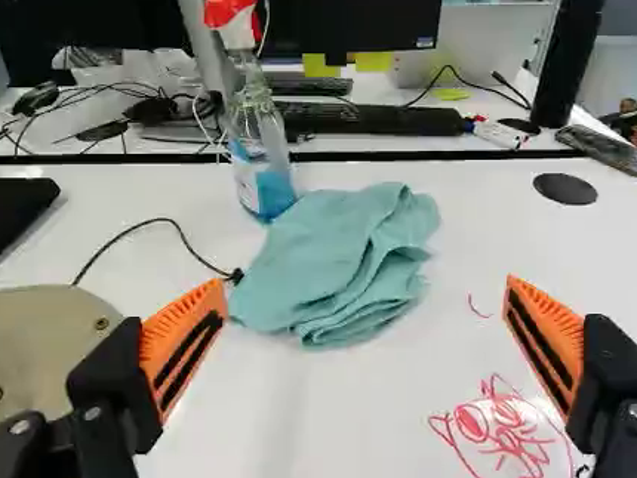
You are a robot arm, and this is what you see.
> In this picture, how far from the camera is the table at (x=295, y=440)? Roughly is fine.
Depth: 0.28m.
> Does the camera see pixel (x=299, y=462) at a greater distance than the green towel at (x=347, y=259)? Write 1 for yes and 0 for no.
0
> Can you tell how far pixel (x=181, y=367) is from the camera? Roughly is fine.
I'd estimate 0.15m.
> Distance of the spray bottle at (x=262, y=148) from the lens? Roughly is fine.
Approximately 0.42m.
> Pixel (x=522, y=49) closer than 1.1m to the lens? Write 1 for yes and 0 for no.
1
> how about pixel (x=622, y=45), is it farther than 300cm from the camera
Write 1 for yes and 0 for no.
0
